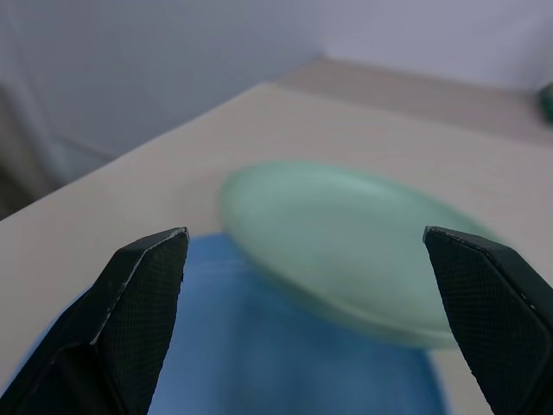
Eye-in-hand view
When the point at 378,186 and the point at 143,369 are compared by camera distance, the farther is the point at 378,186.
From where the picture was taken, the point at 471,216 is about 28.0 centimetres away.
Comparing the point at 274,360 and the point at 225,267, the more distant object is the point at 225,267.
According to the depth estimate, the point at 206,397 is 15.4 centimetres from the camera.
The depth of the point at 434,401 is 15.4 centimetres.
